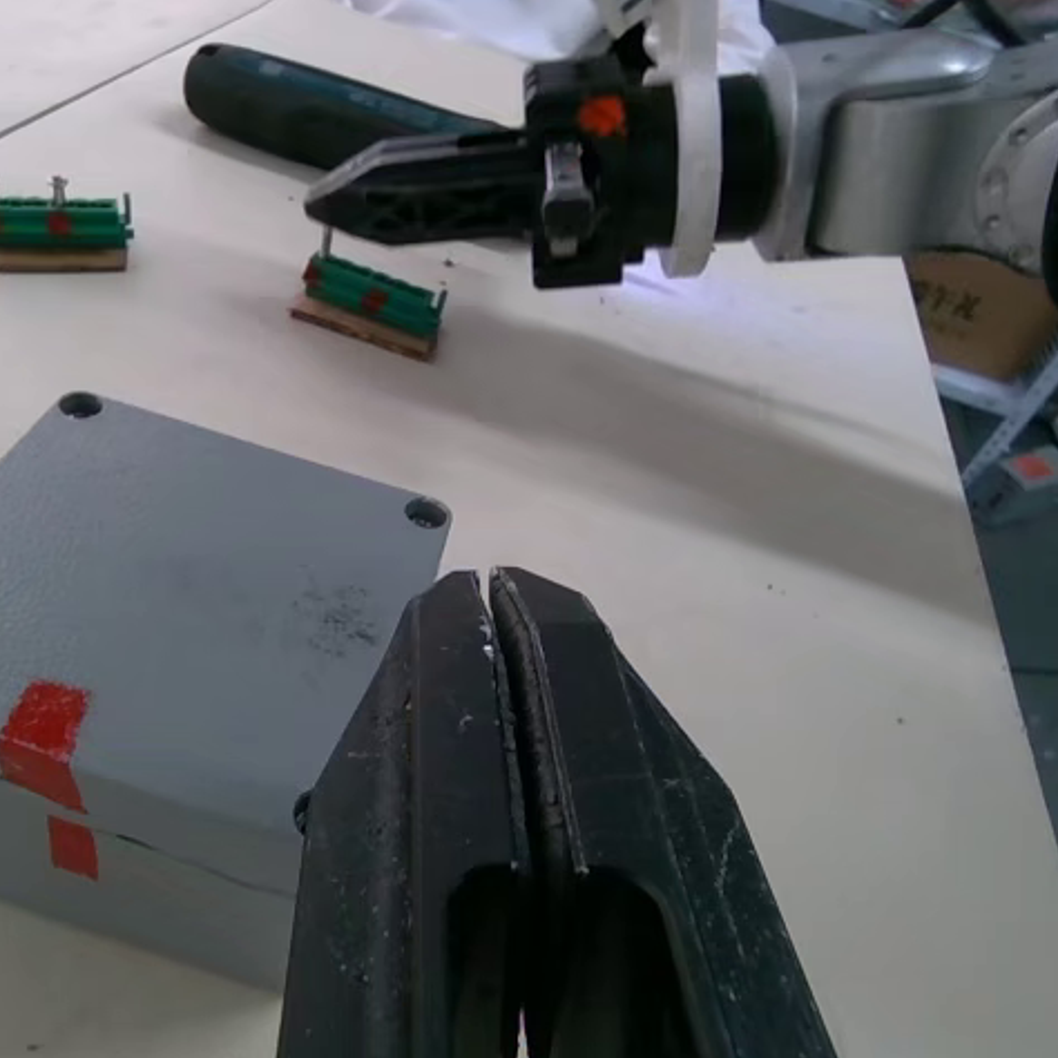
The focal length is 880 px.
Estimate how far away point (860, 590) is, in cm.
25.9
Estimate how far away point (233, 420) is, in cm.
25.4
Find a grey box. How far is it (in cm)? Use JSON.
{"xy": [85, 706], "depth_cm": 12.0}
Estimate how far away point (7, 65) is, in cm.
39.3
